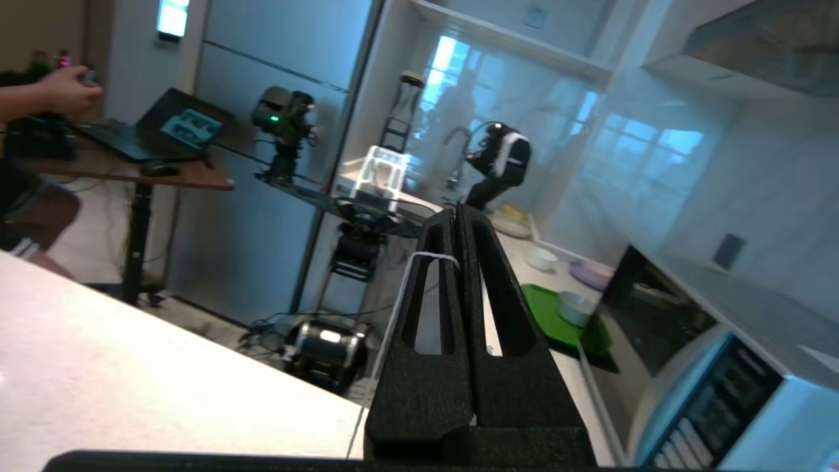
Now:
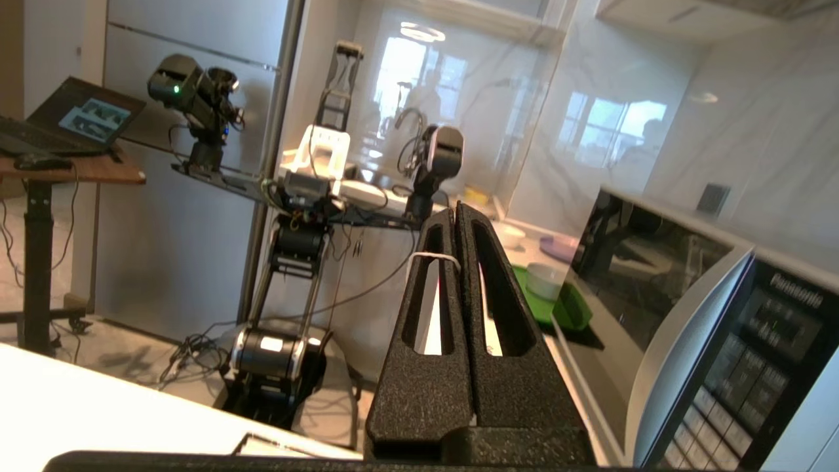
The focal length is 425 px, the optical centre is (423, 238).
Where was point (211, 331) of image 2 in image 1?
[273, 318]
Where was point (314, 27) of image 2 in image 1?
[381, 53]
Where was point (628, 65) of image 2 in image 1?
[667, 112]
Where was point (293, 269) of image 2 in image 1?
[350, 272]
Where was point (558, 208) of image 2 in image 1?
[590, 235]
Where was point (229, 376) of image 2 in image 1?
[285, 358]
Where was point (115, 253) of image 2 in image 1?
[190, 239]
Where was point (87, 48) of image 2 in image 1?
[183, 60]
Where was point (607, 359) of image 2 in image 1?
[620, 382]
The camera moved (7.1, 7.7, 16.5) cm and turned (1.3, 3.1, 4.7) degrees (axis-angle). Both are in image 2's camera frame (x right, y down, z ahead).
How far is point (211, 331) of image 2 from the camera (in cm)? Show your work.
In image 1: (273, 318)
Lens distortion: small
Without the rotation = (273, 318) rotated by (-1.3, -3.1, -4.7) degrees = (254, 343)
Parallax in x = 254 − 211 = 43 px
Pixels from centre = 254 − 423 = -169 px
Depth = (focal length × move right − pixels from centre × move ahead) ÷ parallax = (425 × 7.1 − (-169) × 16.5) ÷ 43 = (3017.5 − (-2788.5)) ÷ 43 = 5806 ÷ 43 = 135.0 cm
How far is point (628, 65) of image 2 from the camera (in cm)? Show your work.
In image 1: (667, 112)
Lens distortion: small
Without the rotation = (667, 112) rotated by (-1.3, -3.1, -4.7) degrees = (626, 108)
Parallax in y = 108 − 65 = 43 px
Pixels from centre = 108 − 238 = -130 px
Depth = (focal length × move down − pixels from centre × move ahead) ÷ parallax = (425 × 7.7 − (-130) × 16.5) ÷ 43 = (3272.5 − (-2145)) ÷ 43 = 5417.5 ÷ 43 = 126.0 cm
